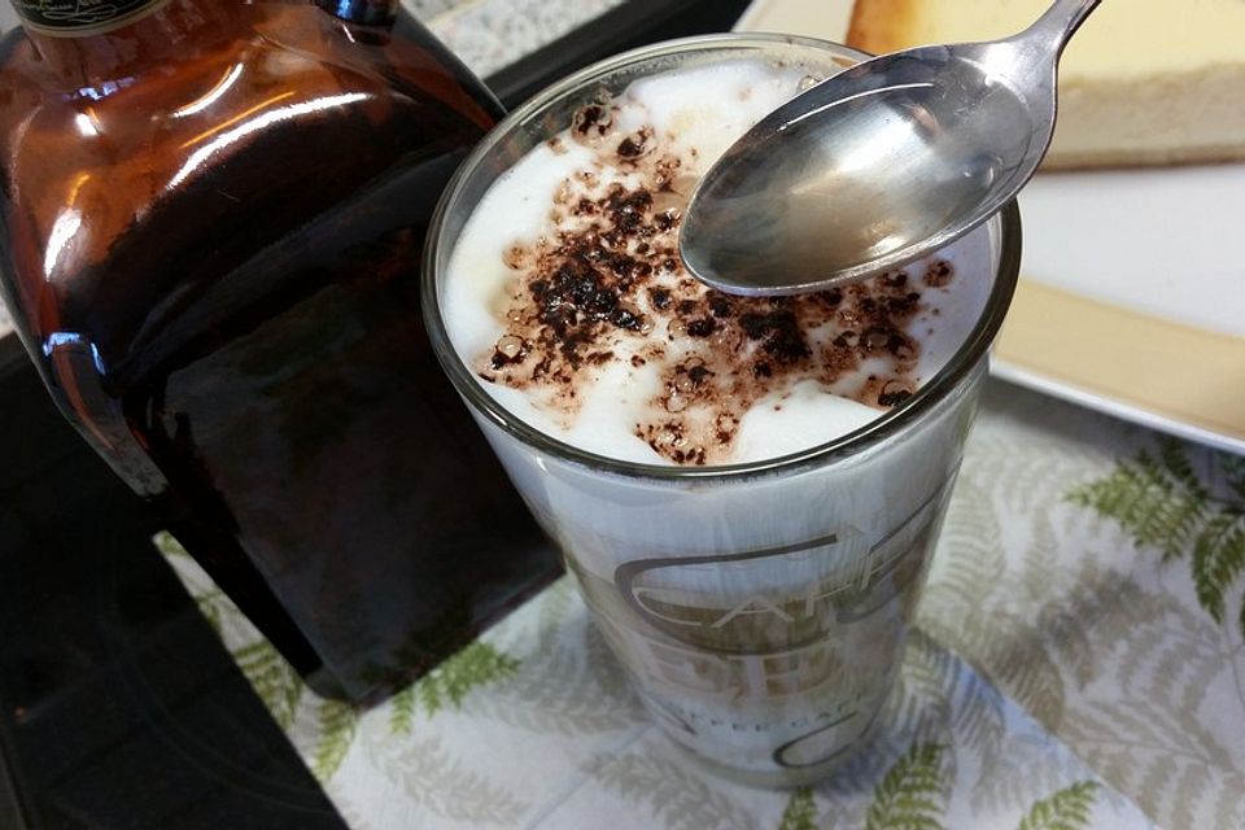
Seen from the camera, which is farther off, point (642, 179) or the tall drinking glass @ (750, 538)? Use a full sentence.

For point (642, 179) versus the tall drinking glass @ (750, 538), the deeper object is point (642, 179).

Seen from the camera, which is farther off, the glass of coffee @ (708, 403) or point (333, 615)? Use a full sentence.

For the glass of coffee @ (708, 403) versus point (333, 615), the deeper object is point (333, 615).

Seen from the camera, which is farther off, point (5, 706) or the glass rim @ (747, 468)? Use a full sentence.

For point (5, 706) versus the glass rim @ (747, 468), the deeper object is point (5, 706).

